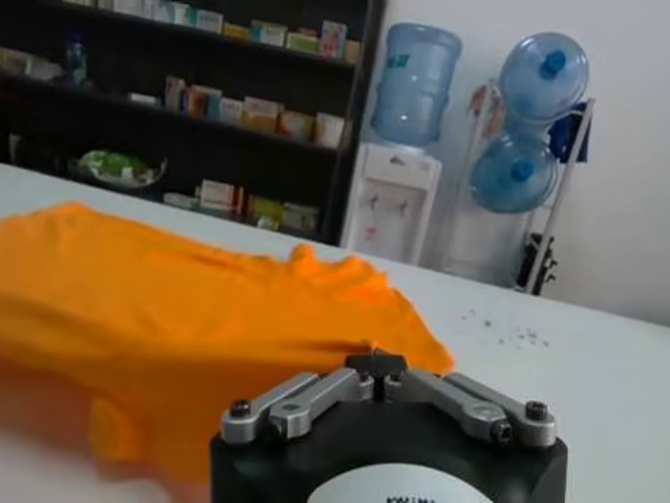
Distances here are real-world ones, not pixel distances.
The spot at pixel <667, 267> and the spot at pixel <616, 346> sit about 1.63 m from each other.
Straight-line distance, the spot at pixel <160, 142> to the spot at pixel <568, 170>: 1.67 m.
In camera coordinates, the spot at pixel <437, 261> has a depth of 1.94 m.
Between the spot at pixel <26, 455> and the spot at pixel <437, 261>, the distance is 1.79 m.
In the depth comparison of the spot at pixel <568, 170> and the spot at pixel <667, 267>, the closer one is the spot at pixel <568, 170>.
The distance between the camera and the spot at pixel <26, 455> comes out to 0.26 m.
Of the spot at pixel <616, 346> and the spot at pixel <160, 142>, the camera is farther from the spot at pixel <160, 142>.
